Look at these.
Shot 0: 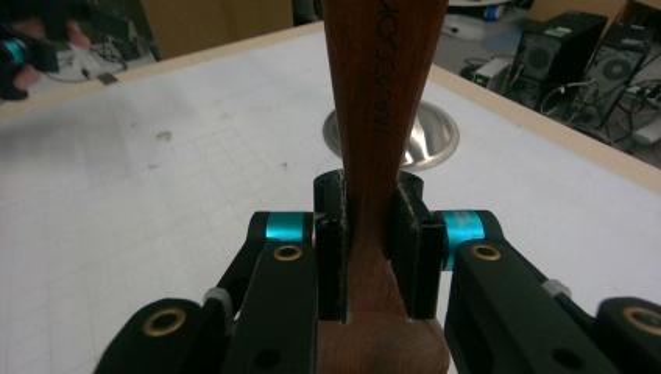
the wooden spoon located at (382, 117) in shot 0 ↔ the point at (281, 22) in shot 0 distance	203.9 cm.
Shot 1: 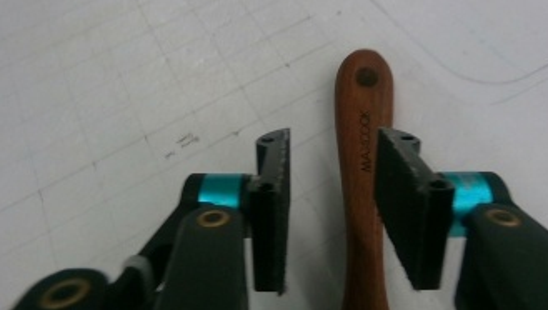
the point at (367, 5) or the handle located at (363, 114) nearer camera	The handle located at (363, 114).
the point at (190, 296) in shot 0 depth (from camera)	23.7 cm.
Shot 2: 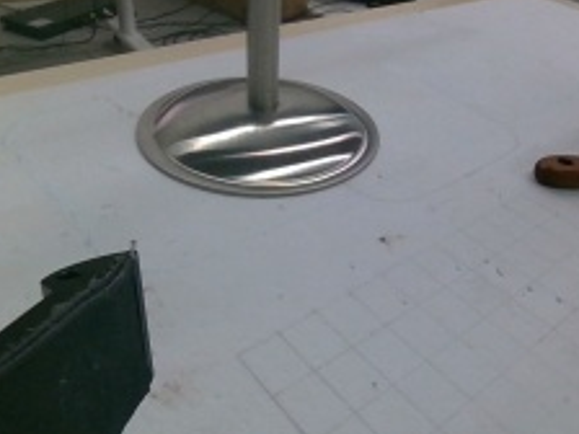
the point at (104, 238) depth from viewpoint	27.8 cm.
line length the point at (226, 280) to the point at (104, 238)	6.5 cm.
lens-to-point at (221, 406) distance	20.5 cm.
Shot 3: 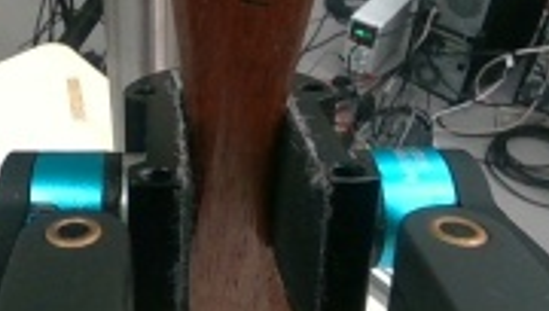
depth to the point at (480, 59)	159.5 cm.
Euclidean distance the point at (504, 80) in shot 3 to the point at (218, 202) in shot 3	165.9 cm.
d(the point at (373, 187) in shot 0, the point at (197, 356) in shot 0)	5.3 cm.
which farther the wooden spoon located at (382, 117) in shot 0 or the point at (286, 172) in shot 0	The point at (286, 172) in shot 0.
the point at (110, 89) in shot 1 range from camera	17.4 cm.
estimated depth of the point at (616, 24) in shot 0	142.5 cm.
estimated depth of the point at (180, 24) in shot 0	164.8 cm.
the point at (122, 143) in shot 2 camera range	34.8 cm.
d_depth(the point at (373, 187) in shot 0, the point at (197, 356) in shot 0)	3.5 cm.
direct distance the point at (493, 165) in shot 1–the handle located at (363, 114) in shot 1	5.4 cm.
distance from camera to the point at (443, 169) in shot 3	8.9 cm.
